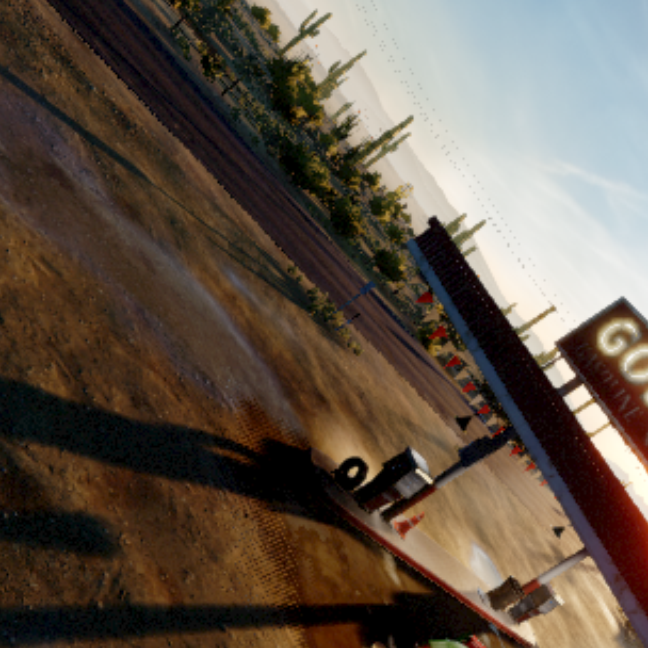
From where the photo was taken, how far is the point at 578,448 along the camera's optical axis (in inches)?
333

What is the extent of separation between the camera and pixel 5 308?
895cm

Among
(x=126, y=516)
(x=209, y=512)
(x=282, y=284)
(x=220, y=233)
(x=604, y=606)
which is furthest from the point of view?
(x=604, y=606)

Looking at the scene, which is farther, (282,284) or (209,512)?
(282,284)

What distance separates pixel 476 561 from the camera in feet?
65.2

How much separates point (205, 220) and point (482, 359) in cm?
955

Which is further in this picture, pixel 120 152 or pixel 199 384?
pixel 120 152

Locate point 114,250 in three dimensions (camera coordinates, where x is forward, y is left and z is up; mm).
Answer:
(12631, 3382, 1124)

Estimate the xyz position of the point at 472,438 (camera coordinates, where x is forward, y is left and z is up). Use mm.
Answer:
(32010, -7180, -5523)

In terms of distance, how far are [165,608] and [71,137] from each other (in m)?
9.81

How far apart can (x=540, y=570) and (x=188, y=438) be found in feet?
71.2

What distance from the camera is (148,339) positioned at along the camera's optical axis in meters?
11.5

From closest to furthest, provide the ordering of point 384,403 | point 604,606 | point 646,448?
1. point 646,448
2. point 384,403
3. point 604,606

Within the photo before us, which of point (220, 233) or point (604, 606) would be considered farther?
point (604, 606)

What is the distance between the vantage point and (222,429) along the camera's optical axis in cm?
1149

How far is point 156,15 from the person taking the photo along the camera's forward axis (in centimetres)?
2976

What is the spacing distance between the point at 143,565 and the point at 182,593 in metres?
0.57

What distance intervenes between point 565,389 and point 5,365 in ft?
28.3

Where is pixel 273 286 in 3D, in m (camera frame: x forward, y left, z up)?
(19.38, 1.22, 0.90)

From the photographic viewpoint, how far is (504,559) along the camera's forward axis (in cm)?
2286

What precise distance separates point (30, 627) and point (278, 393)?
8.96 m

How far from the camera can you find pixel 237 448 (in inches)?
453

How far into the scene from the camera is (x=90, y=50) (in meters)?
18.8
